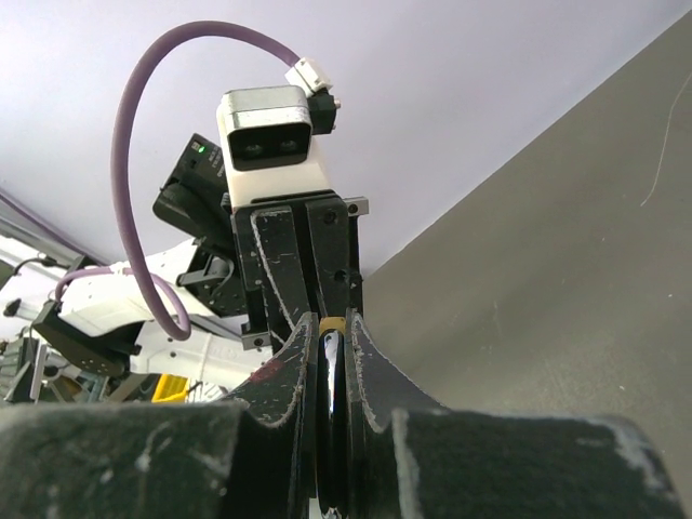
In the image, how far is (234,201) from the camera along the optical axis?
24.1 cm

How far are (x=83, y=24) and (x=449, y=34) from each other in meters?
0.504

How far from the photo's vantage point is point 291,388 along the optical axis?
8.3 cm

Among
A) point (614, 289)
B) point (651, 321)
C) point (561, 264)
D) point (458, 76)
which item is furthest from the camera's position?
point (458, 76)

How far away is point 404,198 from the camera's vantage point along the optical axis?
2.563ft

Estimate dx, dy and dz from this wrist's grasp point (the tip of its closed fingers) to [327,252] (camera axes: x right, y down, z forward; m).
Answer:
(-0.006, -0.026, 0.079)

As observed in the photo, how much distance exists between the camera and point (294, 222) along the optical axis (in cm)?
23.4

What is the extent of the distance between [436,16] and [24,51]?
0.569 meters

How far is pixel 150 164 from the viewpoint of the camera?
68.8cm

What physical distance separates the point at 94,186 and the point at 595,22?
32.69 inches

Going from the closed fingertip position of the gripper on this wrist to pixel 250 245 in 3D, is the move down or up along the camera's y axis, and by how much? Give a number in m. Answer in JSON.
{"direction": "up", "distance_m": 0.030}

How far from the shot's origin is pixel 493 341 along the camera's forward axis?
1.793 feet

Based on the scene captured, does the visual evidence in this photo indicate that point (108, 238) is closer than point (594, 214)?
No

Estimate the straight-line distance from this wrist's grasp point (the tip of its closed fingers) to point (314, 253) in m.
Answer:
0.084

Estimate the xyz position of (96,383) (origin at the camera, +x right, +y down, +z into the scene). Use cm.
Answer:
(-205.1, 99.0, 345.3)

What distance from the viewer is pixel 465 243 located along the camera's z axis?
0.677 metres

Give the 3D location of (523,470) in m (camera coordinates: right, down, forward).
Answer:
(0.013, 0.016, 0.032)

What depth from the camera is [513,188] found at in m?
0.662

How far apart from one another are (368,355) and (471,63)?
0.663m

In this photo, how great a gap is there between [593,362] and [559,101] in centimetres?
46.2

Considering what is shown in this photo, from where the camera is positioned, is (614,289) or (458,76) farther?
(458,76)

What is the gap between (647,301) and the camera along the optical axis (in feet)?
1.440

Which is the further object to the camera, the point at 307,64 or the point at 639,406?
the point at 639,406

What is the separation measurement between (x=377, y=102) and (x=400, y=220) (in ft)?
0.752

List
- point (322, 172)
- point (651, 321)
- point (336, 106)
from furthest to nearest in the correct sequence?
point (651, 321)
point (322, 172)
point (336, 106)

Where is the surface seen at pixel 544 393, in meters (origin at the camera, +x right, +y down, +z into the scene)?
(0.220, 0.144, 0.465)

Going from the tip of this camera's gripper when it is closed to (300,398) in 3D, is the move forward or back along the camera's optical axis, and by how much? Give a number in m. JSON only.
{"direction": "back", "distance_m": 0.071}
